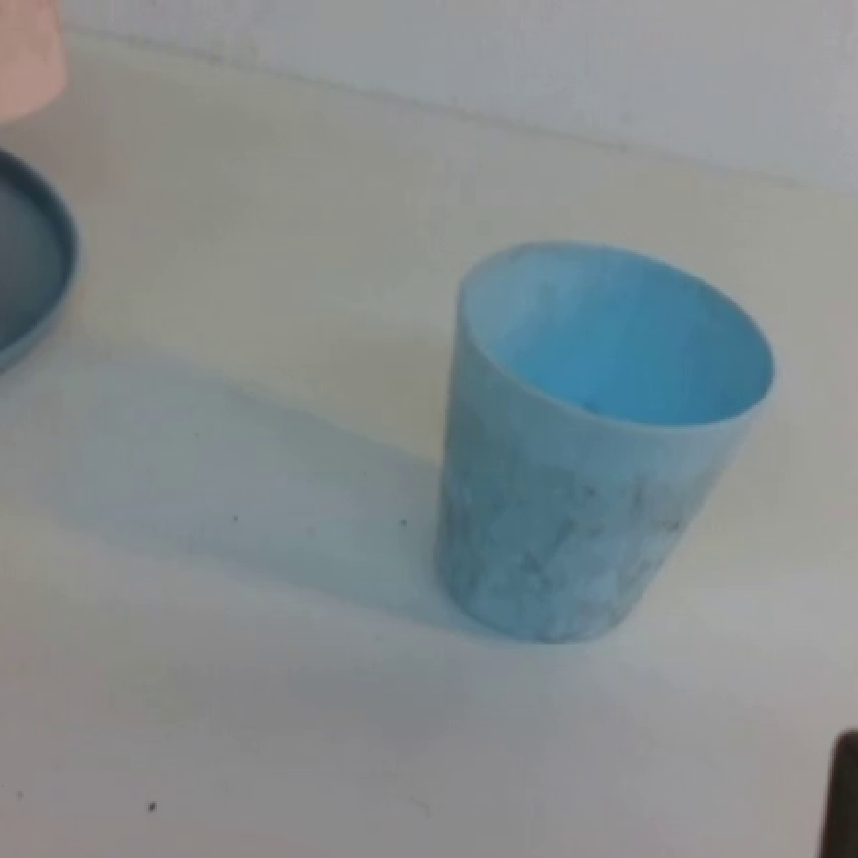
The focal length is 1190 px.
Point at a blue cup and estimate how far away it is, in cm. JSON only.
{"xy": [603, 441], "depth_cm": 26.0}
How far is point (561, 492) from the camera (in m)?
0.275
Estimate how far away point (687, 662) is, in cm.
32.9
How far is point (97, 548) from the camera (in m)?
0.321
